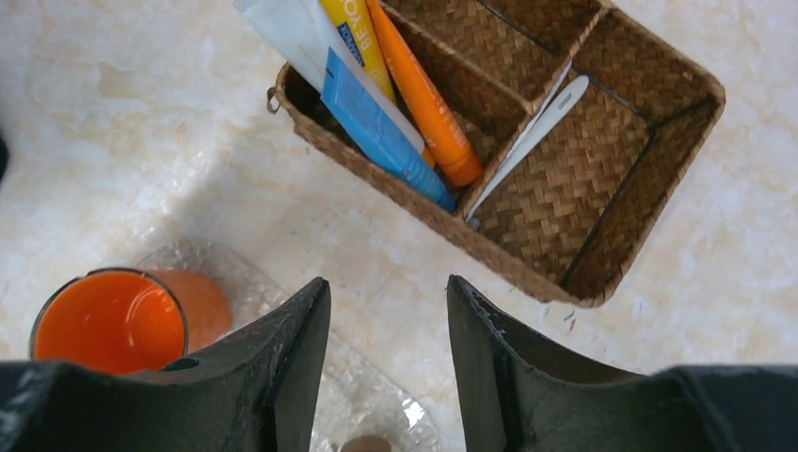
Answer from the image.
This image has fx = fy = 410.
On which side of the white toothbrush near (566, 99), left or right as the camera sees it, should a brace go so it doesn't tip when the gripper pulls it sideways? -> left
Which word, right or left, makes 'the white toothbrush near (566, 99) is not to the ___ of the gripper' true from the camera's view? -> left
